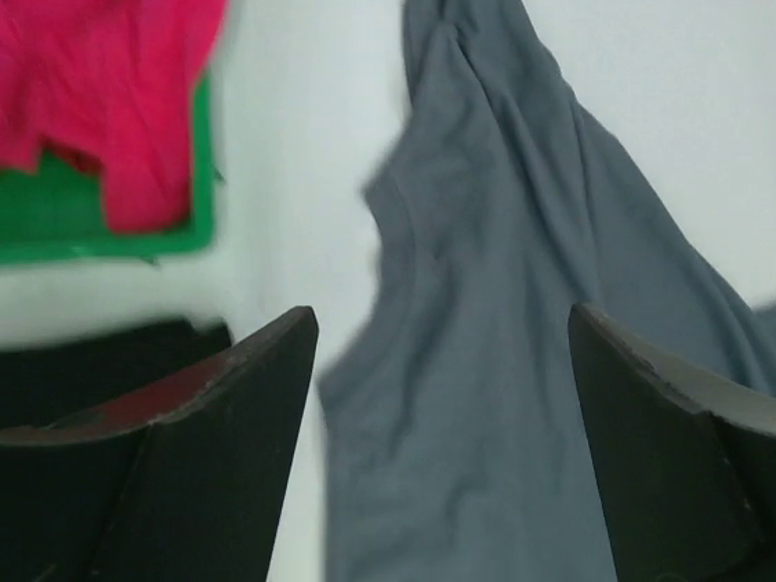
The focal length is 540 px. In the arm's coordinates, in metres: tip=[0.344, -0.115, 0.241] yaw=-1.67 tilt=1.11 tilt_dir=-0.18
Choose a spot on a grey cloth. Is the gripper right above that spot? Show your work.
Grey cloth: at (517, 214)
Going straight down, the gripper lands at: (393, 356)
Offset right in the image ≈ 0.092 m
Offset up in the image ≈ 0.105 m
Image right, in the arm's axes = (cos(yaw), sin(yaw)) = (cos(-1.67), sin(-1.67)) = (-0.099, -0.995)
Image up, in the arm's axes = (-sin(yaw), cos(yaw)) = (0.995, -0.099)
Move = offset right · image right + offset up · image up = 0.092 · (-0.099, -0.995) + 0.105 · (0.995, -0.099) = (0.095, -0.102) m
Target = tip + move = (0.344, -0.115) + (0.095, -0.102) = (0.439, -0.217) m
Length of the move = √(0.095² + (-0.102)²) = 0.139 m
Lined up (within 0.02 m)? 0.139 ≥ 0.02, so no
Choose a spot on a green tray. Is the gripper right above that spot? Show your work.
Green tray: at (50, 209)
Going straight down, the gripper lands at: (393, 356)
Offset right in the image ≈ -0.233 m
Offset up in the image ≈ 0.096 m
Image right, in the arm's axes = (cos(yaw), sin(yaw)) = (cos(-1.67), sin(-1.67)) = (-0.099, -0.995)
Image up, in the arm's axes = (-sin(yaw), cos(yaw)) = (0.995, -0.099)
Move = offset right · image right + offset up · image up = -0.233 · (-0.099, -0.995) + 0.096 · (0.995, -0.099) = (0.119, 0.222) m
Target = tip + move = (0.344, -0.115) + (0.119, 0.222) = (0.463, 0.107) m
Length of the move = √(0.119² + 0.222²) = 0.252 m
Lined up (within 0.02 m)? 0.252 ≥ 0.02, so no
